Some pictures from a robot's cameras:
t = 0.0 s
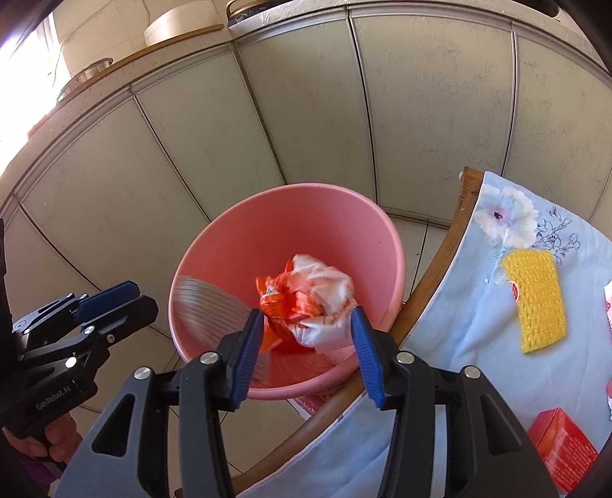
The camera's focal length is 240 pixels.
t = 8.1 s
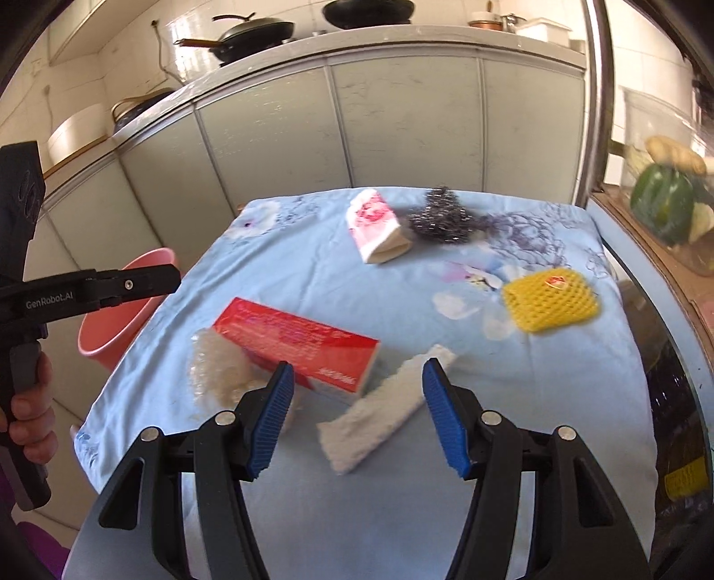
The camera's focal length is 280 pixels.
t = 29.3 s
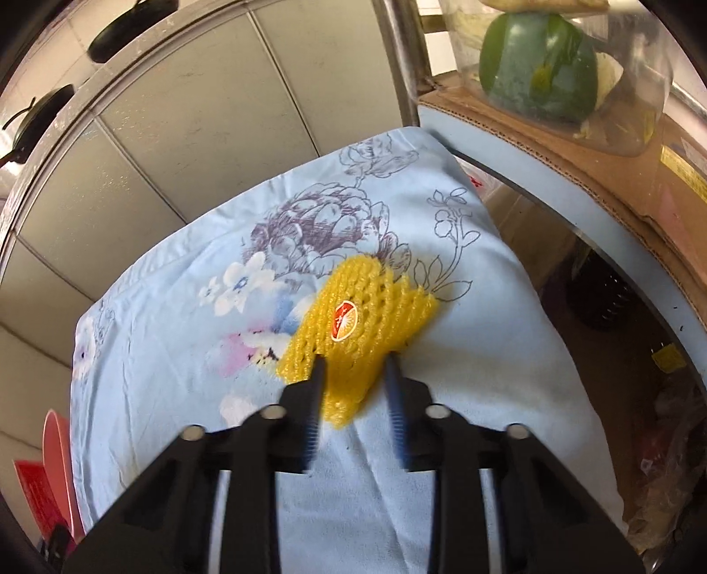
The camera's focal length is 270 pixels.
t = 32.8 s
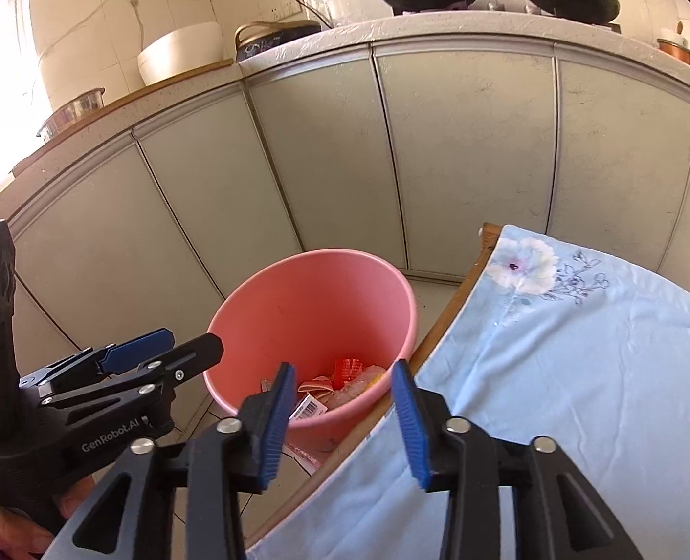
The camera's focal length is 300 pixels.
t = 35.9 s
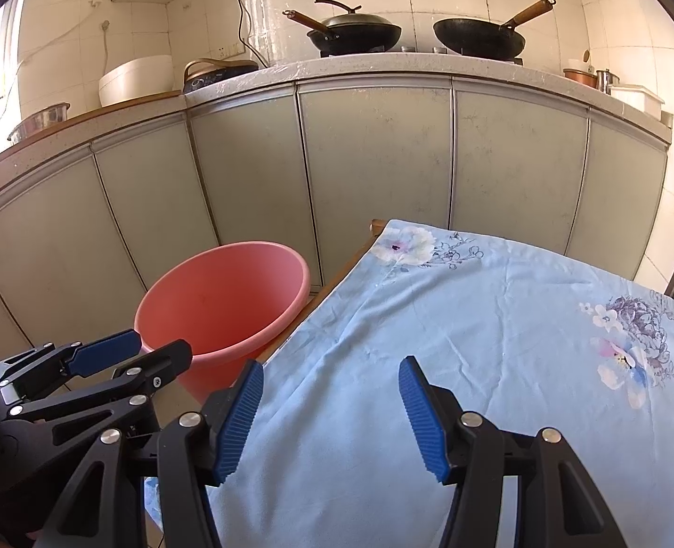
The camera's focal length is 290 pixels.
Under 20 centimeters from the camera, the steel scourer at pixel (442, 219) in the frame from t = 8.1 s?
no
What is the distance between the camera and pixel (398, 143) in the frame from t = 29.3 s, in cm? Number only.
19.4
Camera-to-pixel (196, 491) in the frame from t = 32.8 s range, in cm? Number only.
4.8
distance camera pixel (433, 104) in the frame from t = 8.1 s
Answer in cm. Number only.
57.1
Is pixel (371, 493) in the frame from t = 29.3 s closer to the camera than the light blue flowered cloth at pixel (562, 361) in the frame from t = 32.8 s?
yes
